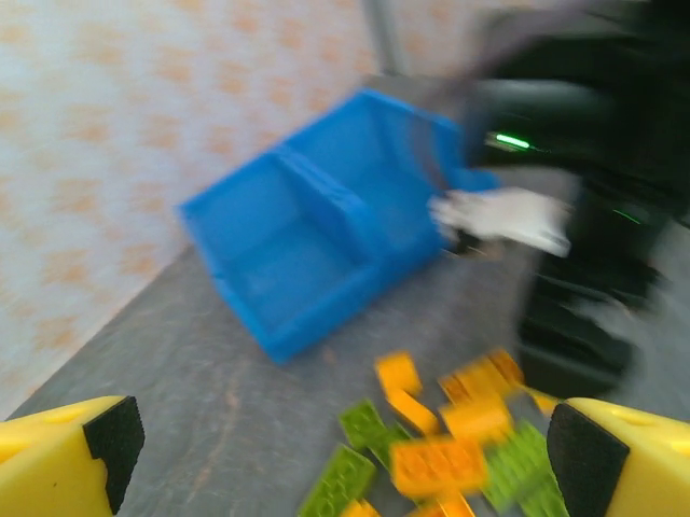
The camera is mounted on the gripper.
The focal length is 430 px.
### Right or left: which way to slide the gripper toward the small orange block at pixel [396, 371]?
right

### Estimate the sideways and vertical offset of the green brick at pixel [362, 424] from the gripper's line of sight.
right: 0.016 m / down: 0.216 m

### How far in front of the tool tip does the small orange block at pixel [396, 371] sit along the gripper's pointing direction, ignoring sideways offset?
0.232 m

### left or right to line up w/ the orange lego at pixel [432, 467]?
right

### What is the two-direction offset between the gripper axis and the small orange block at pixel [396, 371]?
right: 0.046 m / down: 0.185 m

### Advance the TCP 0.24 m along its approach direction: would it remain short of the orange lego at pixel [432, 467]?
no

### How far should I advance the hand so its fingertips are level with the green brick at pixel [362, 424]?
0.198 m

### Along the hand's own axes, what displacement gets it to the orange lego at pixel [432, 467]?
right: 0.063 m / down: 0.192 m / forward: 0.137 m

